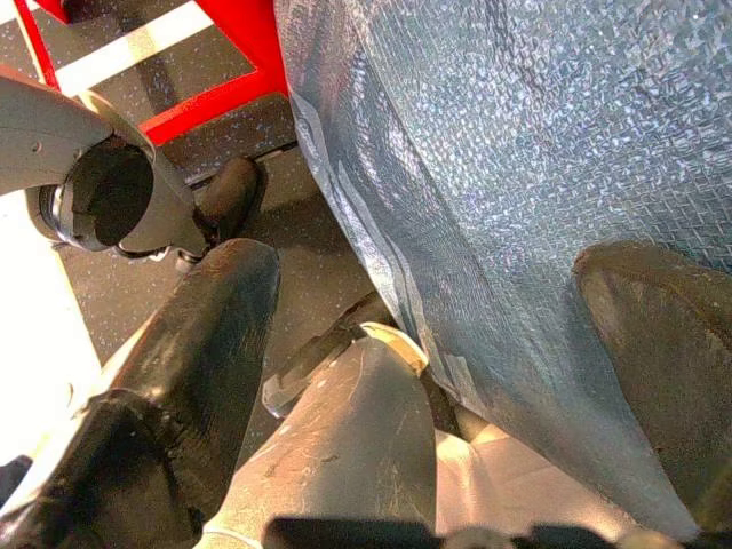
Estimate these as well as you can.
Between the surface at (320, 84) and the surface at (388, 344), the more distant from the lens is the surface at (388, 344).
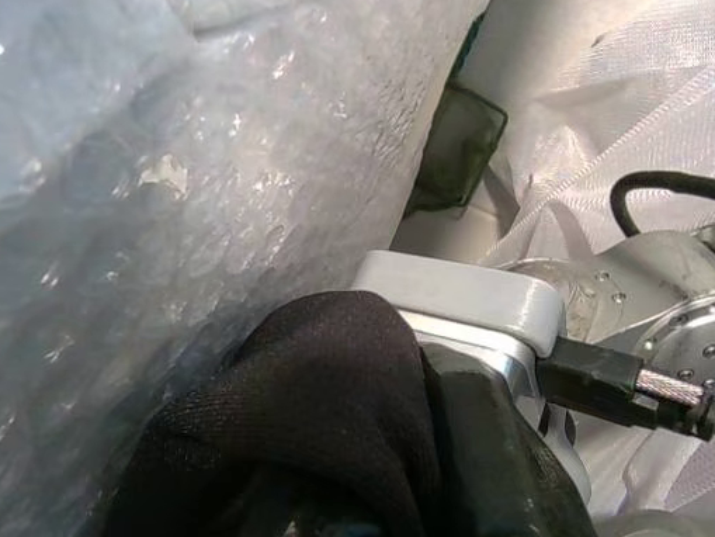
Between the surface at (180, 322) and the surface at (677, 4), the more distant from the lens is the surface at (677, 4).
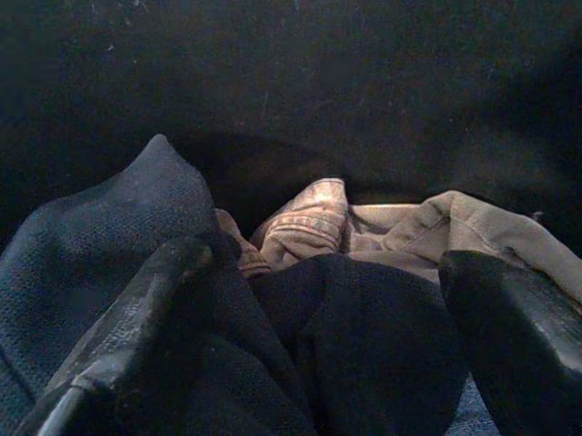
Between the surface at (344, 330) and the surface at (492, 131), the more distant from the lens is the surface at (492, 131).
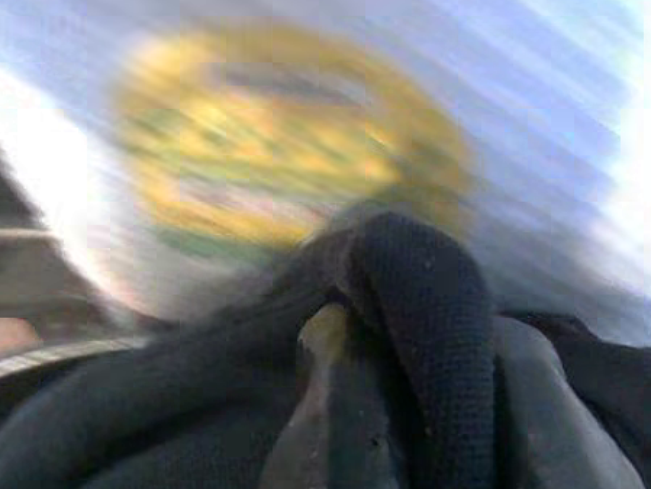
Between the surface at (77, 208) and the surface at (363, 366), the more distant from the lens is the surface at (77, 208).
